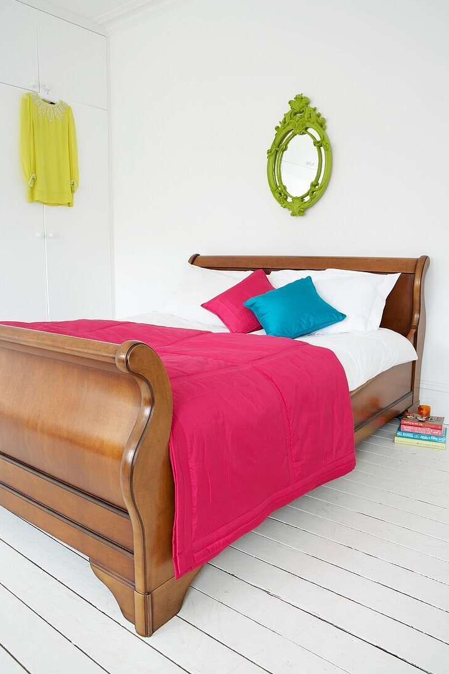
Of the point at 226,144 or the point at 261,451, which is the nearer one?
the point at 261,451

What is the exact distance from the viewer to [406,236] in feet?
10.5

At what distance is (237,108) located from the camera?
12.8 ft

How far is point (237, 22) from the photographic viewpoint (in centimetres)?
382

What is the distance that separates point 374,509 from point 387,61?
246cm

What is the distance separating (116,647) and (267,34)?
3635 millimetres

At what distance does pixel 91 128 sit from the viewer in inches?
182

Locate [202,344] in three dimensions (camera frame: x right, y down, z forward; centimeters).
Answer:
(-10, 3, 243)

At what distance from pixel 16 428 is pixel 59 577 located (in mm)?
486

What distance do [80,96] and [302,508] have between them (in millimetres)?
3814

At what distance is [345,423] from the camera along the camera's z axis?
219 centimetres

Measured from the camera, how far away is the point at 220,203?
4089 mm

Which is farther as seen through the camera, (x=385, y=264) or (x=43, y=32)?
(x=43, y=32)

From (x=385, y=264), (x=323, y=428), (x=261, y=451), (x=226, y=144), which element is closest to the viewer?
(x=261, y=451)

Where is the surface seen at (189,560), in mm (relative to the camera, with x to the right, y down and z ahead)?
(-94, 592, 1462)

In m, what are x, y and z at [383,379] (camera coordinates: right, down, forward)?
(0.77, 0.21, 2.68)

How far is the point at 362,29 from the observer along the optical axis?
3.21 metres

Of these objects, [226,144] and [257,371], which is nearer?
[257,371]

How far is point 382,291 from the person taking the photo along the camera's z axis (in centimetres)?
300

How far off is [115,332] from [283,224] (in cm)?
166

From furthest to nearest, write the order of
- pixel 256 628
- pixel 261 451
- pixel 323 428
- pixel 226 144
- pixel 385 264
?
pixel 226 144 → pixel 385 264 → pixel 323 428 → pixel 261 451 → pixel 256 628

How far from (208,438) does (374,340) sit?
4.74 feet

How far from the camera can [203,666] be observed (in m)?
1.34
